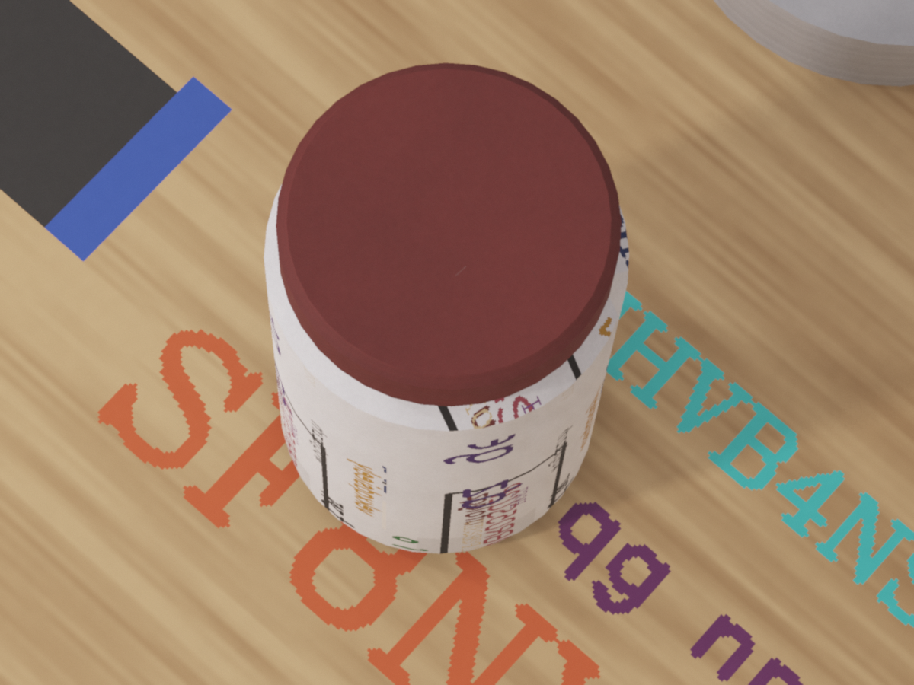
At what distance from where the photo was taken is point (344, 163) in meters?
0.59

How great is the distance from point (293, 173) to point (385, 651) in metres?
0.14

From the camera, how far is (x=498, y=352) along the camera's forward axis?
578 mm

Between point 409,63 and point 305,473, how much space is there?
10.3cm

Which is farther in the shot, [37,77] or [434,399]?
[37,77]

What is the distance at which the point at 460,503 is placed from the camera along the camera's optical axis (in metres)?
0.65

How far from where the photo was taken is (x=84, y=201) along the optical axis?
0.72m

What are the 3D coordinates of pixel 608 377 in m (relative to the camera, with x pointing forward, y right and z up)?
(0.707, 0.033, -0.008)

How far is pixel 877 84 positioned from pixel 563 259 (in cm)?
16.9

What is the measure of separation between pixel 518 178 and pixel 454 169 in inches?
0.46

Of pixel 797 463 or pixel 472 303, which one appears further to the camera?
pixel 797 463

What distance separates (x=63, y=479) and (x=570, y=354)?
153mm

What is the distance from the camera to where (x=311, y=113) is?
2.374 ft

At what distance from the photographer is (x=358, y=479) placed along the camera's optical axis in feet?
2.12

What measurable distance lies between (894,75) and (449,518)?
151 millimetres

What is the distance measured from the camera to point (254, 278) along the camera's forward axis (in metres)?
0.71

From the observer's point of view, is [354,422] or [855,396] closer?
[354,422]

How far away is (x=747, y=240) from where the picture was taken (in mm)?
717

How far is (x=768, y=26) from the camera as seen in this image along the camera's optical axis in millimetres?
720

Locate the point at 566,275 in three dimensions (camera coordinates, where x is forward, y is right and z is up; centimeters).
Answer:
(58.3, 2.0, 1.2)

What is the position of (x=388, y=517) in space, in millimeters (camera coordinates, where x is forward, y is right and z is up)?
(665, -14, -36)
